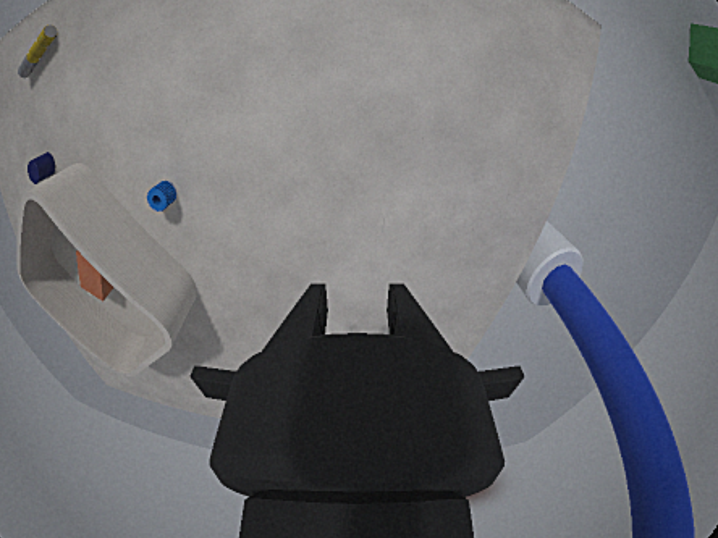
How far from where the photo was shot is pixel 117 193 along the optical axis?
0.205m

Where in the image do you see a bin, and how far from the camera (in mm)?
(114,257), 188 mm

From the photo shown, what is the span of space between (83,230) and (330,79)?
0.832 ft

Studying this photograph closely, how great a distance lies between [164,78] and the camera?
0.152 m

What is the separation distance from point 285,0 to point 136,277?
0.880ft

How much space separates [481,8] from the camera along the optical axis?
134 mm

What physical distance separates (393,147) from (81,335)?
0.464m

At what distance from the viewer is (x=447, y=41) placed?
0.506 feet

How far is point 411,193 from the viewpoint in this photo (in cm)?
23.2

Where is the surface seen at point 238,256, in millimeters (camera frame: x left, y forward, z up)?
(121, 262, 13)

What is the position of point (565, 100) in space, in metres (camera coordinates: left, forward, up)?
(-0.192, 0.175, 0.154)

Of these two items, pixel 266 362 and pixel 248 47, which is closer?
pixel 266 362

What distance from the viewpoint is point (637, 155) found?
0.960 metres

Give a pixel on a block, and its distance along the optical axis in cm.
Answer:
(92, 278), 22.7 cm

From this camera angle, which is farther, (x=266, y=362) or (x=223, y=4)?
(x=223, y=4)

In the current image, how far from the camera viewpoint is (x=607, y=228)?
1263mm

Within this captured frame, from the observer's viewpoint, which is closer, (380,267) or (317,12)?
(317,12)

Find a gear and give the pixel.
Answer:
(165, 194)

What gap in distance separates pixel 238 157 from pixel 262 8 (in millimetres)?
125

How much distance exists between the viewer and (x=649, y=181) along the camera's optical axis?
1.050 m
